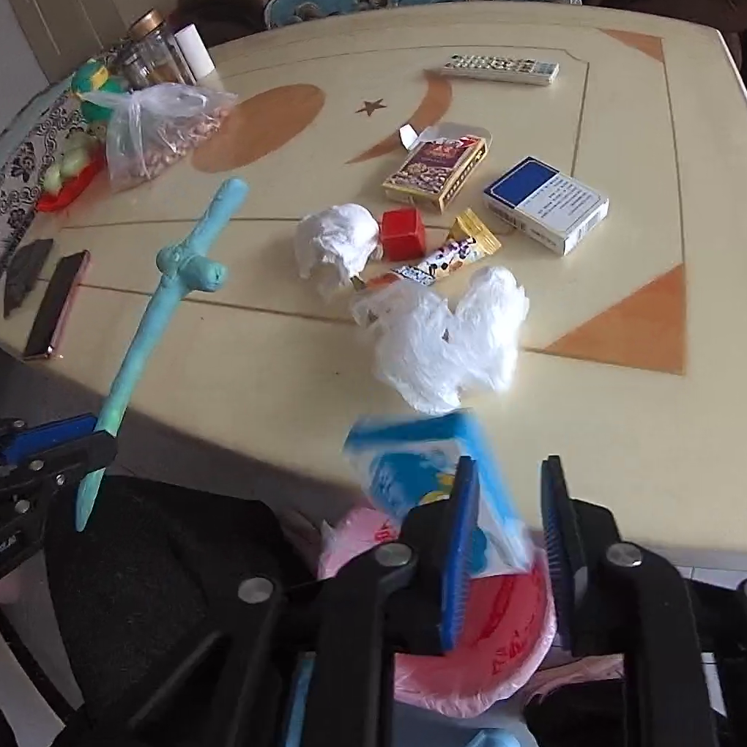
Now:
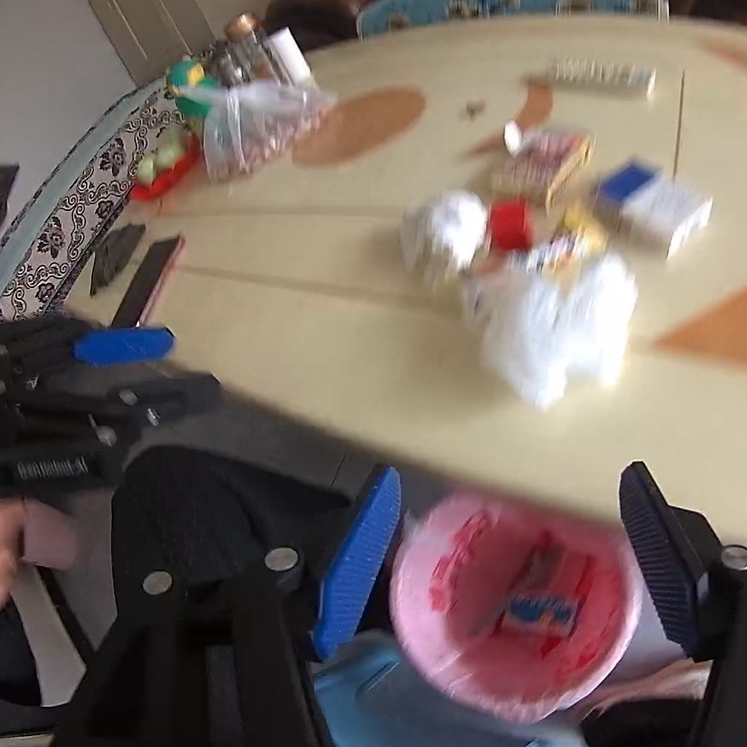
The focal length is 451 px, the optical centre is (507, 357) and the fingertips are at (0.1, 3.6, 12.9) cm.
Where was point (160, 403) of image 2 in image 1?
[65, 466]
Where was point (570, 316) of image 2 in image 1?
[460, 327]
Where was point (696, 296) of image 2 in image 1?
[593, 299]
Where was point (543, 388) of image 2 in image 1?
[437, 401]
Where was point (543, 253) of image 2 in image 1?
[435, 260]
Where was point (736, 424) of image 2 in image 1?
[636, 426]
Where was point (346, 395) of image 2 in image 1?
[248, 414]
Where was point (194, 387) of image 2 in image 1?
[95, 443]
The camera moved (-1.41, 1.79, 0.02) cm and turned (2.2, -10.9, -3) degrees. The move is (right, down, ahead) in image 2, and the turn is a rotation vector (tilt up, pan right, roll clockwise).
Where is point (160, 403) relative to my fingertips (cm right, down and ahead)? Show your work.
Same point in image 1: (65, 466)
Lens distortion: too large to triangulate
Estimated depth ≈ 13.9 cm
Right of the camera ≈ -13.8 cm
Down from the camera ≈ 1.8 cm
From the fingertips = (right, down, depth) - fingertips = (-13.8, 1.8, 13.9) - (0.1, 3.6, 12.9) = (-13.9, -1.8, 1.0) cm
Would closing now pinch that exact spot? no
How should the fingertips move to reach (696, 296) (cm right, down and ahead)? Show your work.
Same point in image 1: (593, 299)
Lens distortion: too large to triangulate
Estimated depth ≈ 31.4 cm
Right of the camera ≈ 14.1 cm
Down from the camera ≈ -4.5 cm
From the fingertips = (right, down, depth) - fingertips = (14.1, -4.5, 31.4) - (0.1, 3.6, 12.9) = (14.0, -8.1, 18.5) cm
Would closing now pinch that exact spot? no
